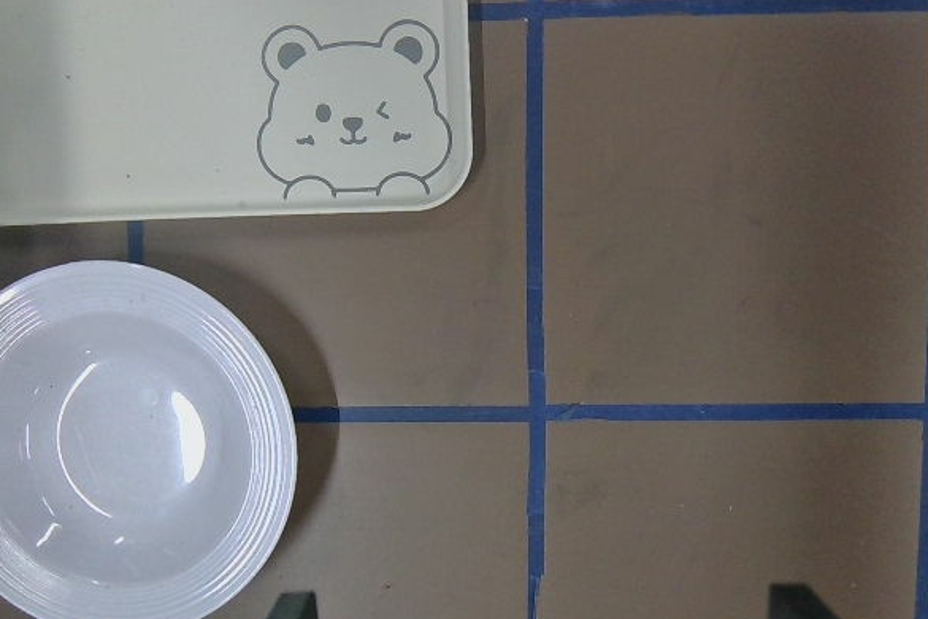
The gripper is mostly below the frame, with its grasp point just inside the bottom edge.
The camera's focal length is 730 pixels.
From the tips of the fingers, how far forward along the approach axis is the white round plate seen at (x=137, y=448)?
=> 292 millimeters
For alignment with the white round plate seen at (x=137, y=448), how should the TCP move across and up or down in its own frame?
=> left by 227 millimeters / down by 37 millimeters
